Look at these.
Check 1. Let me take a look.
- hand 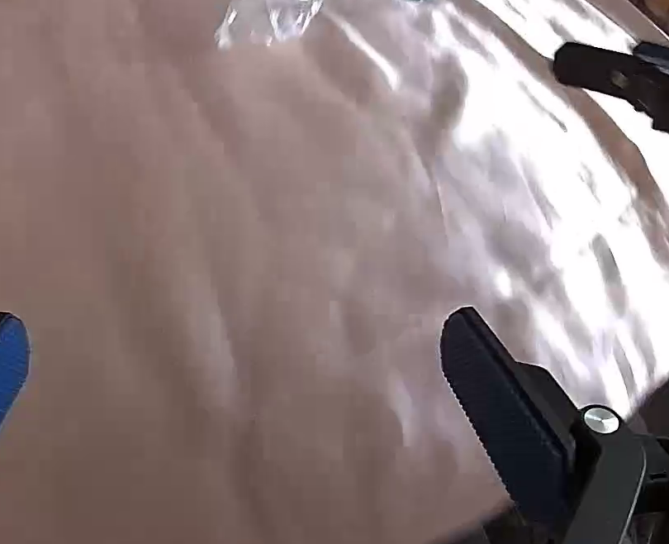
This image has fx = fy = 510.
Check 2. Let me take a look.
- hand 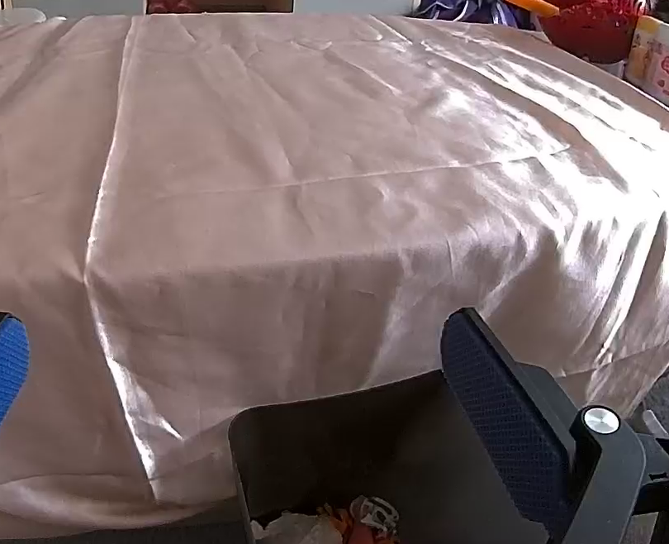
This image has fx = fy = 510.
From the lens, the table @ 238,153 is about 32.0 cm away.
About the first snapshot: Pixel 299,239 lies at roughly 20.1 cm from the camera.
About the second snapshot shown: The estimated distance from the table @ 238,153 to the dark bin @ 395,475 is 35.0 cm.
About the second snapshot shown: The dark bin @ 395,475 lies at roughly 48.3 cm from the camera.
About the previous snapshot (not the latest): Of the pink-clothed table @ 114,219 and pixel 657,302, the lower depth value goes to the pink-clothed table @ 114,219.
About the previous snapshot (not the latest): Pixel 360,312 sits 19.3 cm from the camera.
